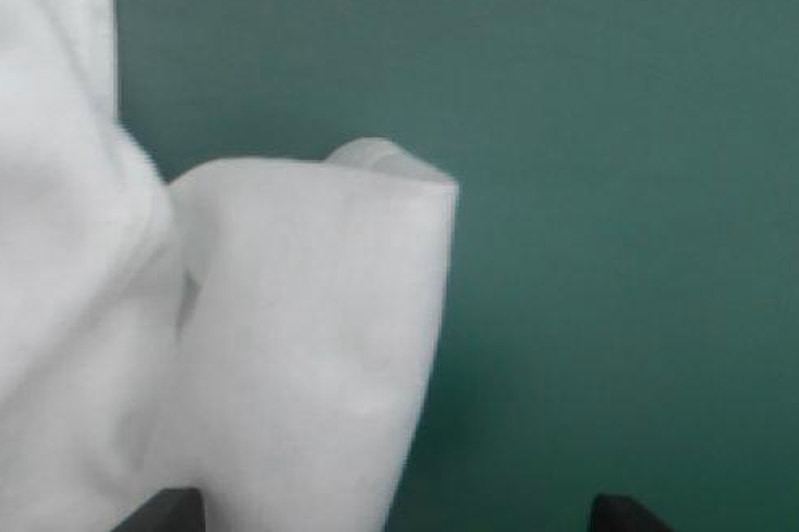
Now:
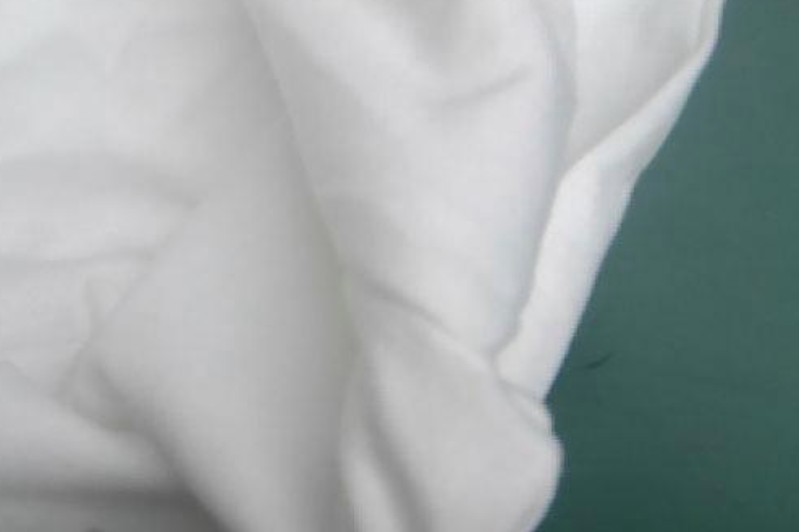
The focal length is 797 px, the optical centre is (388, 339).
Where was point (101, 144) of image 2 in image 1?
out of view
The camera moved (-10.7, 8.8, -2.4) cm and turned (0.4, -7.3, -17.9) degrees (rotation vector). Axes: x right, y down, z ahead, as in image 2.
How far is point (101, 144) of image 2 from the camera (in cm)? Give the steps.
Same point in image 1: out of view, so can't triangulate
Depth: about 16.7 cm
